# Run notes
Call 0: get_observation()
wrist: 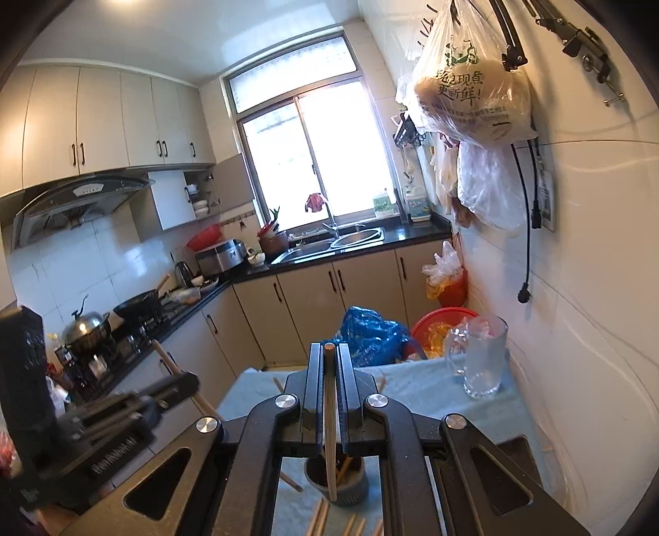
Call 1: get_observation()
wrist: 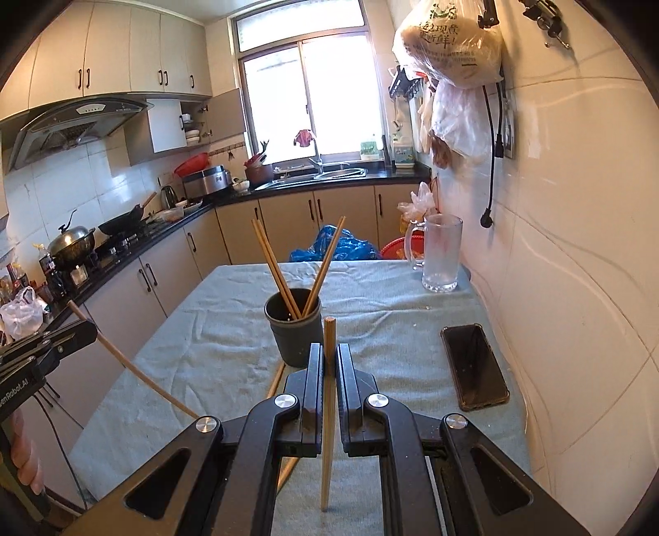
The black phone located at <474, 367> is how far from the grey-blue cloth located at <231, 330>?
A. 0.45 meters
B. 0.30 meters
A. 0.45 meters
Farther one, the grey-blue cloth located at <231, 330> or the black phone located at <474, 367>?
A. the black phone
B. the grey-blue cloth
B. the grey-blue cloth
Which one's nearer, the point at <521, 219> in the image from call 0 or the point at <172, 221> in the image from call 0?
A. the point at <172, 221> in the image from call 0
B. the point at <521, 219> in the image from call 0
B. the point at <521, 219> in the image from call 0
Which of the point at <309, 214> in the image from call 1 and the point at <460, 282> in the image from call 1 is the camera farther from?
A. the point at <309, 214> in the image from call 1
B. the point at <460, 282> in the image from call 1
A. the point at <309, 214> in the image from call 1
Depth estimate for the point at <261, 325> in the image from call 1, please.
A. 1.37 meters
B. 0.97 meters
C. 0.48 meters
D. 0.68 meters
C. 0.48 meters
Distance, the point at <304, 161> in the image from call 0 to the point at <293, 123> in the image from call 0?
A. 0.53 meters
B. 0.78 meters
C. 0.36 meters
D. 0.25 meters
C. 0.36 meters
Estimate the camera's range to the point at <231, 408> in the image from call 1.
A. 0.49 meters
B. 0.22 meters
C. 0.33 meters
C. 0.33 meters
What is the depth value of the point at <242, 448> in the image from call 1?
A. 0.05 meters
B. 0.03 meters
A. 0.05 meters
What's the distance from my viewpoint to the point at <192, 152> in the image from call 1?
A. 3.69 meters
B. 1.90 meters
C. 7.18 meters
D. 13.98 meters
B. 1.90 meters
